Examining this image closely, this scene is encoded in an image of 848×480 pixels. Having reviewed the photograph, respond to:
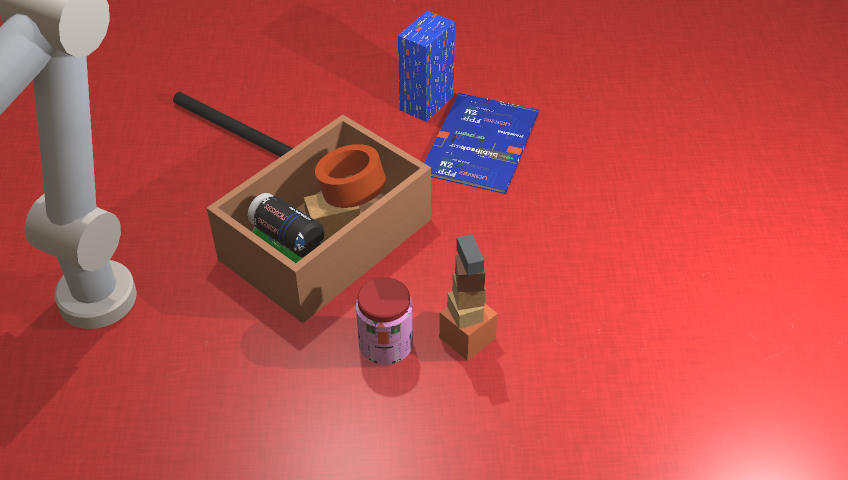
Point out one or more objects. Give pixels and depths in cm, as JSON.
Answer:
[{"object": "jar", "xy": [285, 224], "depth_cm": 158.4}]

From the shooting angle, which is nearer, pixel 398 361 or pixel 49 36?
pixel 49 36

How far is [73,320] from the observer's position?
1.582 m

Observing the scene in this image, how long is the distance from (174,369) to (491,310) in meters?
0.480

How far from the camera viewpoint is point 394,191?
1.630m

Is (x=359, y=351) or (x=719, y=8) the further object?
(x=719, y=8)

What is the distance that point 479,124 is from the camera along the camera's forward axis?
6.266 ft

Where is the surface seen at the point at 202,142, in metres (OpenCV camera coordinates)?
(-0.405, -0.178, 1.891)

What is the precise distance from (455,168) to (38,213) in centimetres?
70.4

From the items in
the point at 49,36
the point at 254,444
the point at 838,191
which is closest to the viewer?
the point at 49,36

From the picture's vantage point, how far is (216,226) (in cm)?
162.0

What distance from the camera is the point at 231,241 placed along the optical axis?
1.612 meters

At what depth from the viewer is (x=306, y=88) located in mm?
1998

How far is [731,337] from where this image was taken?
5.190 feet

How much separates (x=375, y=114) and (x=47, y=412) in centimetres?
80.2

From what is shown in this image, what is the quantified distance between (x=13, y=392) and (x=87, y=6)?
23.01 inches

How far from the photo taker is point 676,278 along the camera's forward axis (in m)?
1.664

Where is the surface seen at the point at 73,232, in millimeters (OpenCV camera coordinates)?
(-495, -11, 1463)
